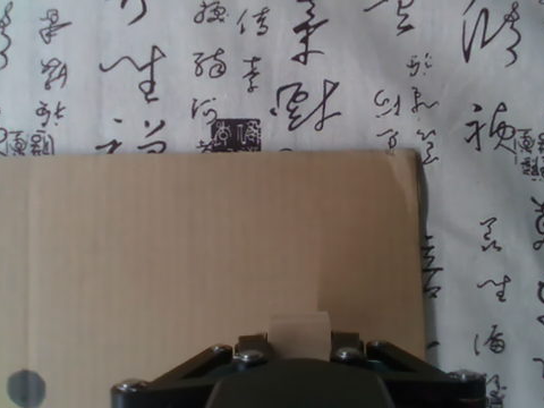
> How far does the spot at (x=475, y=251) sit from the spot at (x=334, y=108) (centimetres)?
Estimated: 12.0 cm.
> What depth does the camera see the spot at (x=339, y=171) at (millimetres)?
It's 303 mm away.
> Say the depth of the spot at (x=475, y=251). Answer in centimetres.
The depth is 29.9 cm.
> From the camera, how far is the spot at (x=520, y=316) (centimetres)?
Looks like 29.7 cm.
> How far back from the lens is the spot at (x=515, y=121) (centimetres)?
Looks like 30.4 cm.
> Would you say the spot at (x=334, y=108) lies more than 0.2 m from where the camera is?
yes
